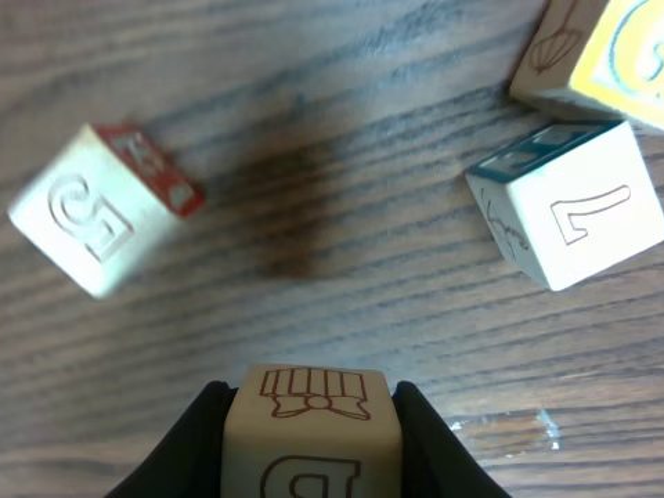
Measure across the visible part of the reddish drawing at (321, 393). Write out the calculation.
Real size ≈ 2.0 cm
Endpoints: (260, 391), (365, 395)
Size in the image = √((365 - 260)² + (395 - 391)²) = 105 px
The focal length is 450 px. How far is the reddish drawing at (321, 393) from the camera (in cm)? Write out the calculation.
Distance = focal length × real size / size in the image = 450 × 2.0 / 105 = 8.6 cm
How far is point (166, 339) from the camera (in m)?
0.146
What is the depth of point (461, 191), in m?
0.131
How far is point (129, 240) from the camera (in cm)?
10.6
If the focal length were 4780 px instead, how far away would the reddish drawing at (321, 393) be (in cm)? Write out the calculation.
Distance = focal length × real size / size in the image = 4780 × 2.0 / 105 = 91.0 cm
